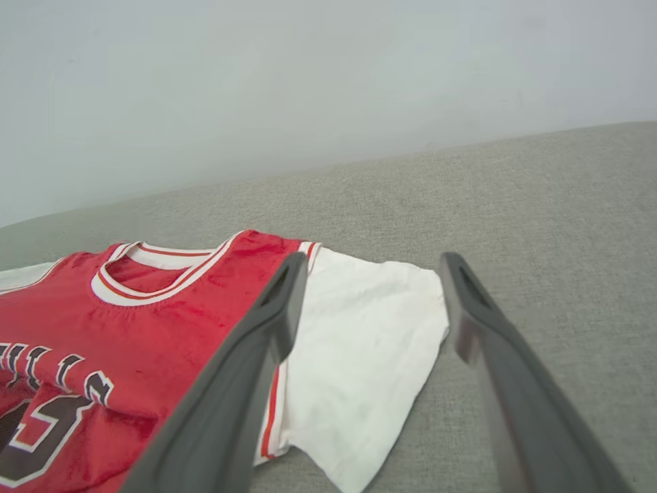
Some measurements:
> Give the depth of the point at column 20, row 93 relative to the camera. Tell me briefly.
It's roughly 0.570 metres from the lens.
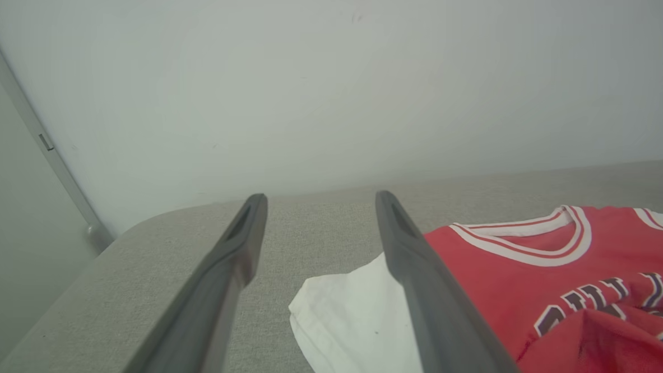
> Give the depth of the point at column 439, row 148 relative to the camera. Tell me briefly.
It's roughly 0.599 metres from the lens.
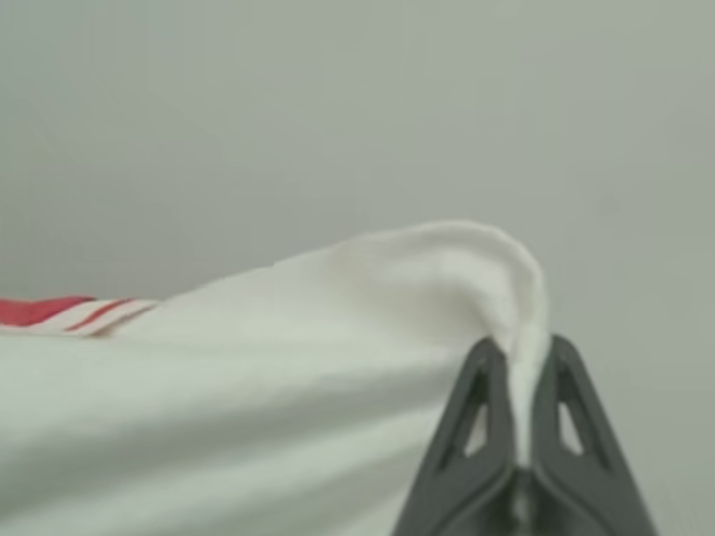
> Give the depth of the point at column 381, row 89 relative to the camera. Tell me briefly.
It's roughly 0.491 metres from the lens.
